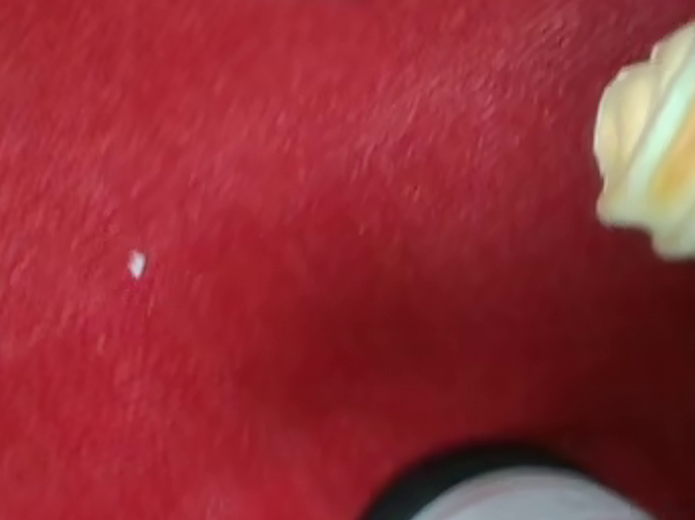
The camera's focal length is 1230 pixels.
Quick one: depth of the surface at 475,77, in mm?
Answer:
318 mm
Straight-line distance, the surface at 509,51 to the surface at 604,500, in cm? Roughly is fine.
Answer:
12 cm
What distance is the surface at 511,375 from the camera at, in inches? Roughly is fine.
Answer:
13 in
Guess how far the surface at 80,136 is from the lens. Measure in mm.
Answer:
298 mm
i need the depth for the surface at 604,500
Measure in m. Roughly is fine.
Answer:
0.28 m
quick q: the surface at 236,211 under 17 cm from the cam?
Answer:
No
